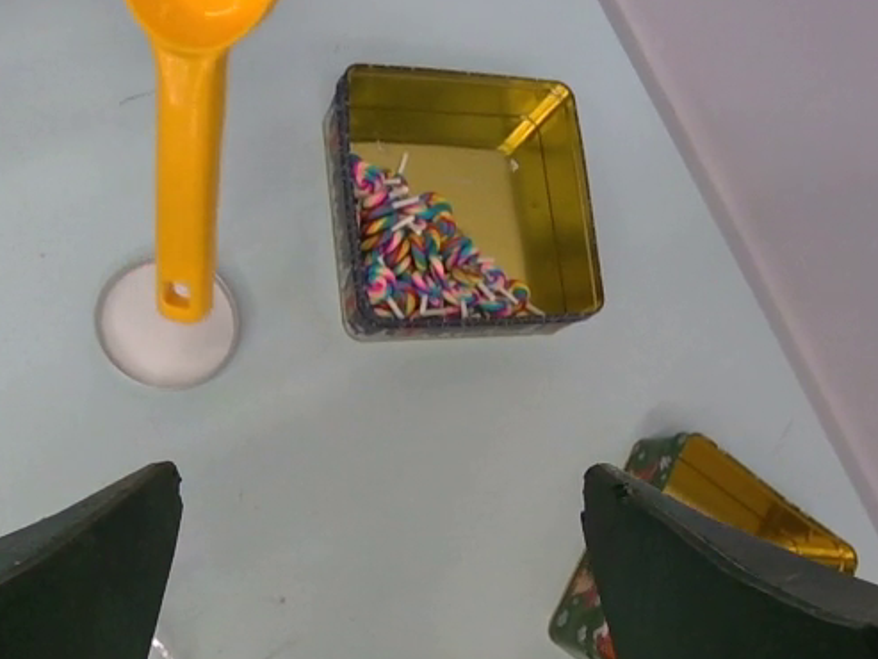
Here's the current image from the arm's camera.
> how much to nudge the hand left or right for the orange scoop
left: 2.5 inches
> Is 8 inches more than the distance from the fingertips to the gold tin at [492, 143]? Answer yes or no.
no
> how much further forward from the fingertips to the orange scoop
6.8 inches
